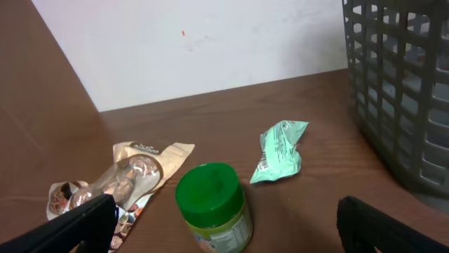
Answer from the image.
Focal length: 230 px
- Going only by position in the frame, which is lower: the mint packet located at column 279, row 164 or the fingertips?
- the fingertips
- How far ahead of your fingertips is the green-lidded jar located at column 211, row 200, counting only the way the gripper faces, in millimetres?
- about 90 millimetres
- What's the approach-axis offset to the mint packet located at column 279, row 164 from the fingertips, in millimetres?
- about 171 millimetres
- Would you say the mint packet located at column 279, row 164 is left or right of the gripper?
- right
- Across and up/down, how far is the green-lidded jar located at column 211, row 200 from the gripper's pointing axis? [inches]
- 0.5 inches left, 3.3 inches down
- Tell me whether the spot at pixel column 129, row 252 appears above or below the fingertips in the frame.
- below
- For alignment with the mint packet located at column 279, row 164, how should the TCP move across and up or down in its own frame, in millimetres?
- 69 millimetres right, 99 millimetres down
